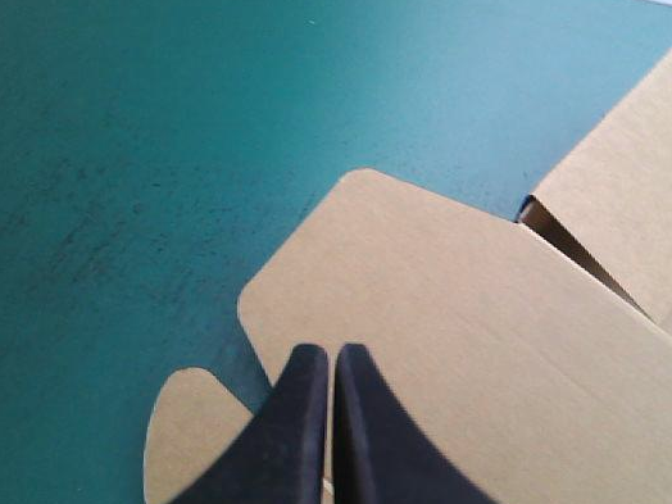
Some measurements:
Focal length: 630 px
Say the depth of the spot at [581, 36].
About 22.1 in.
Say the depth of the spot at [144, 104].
About 21.2 in.
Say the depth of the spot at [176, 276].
About 18.2 in.
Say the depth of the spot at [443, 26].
About 22.5 in.
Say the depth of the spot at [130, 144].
About 20.4 in.
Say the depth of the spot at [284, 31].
About 22.6 in.
